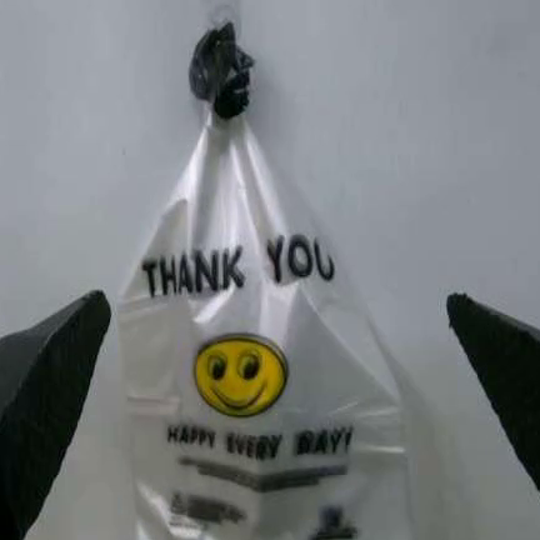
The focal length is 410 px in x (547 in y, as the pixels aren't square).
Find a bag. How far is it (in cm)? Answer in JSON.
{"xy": [269, 451], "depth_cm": 40.5}
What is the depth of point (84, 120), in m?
0.492
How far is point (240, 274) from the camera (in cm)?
42.5
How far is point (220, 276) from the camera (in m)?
0.431
